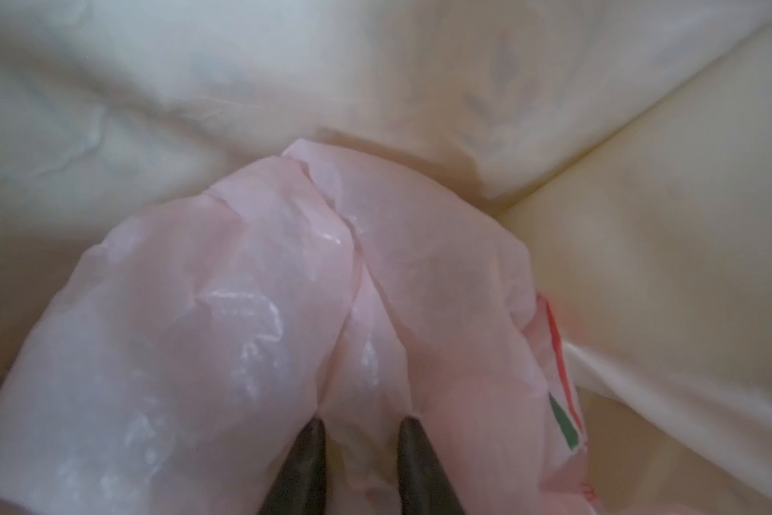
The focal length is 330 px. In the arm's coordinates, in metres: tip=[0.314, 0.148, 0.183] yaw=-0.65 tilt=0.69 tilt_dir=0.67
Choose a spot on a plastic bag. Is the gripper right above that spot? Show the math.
Plastic bag: pixel (197, 338)
Going straight down, the gripper lands at: (360, 441)
Error right in the picture ≈ -0.043 m
Error up in the picture ≈ 0.027 m
Picture right, in the arm's axes = (cos(yaw), sin(yaw)) = (cos(-0.65), sin(-0.65)) = (0.796, -0.605)
Picture up, in the arm's axes = (-sin(yaw), cos(yaw)) = (0.605, 0.796)
Move = error right × picture right + error up × picture up = -0.043 × (0.796, -0.605) + 0.027 × (0.605, 0.796) = (-0.018, 0.048) m
Goal = tip + move = (0.314, 0.148) + (-0.018, 0.048) = (0.296, 0.196) m
Distance to move = √((-0.018)² + 0.048²) = 0.051 m
Lined up (within 0.02 m)? 0.051 ≥ 0.02, so no
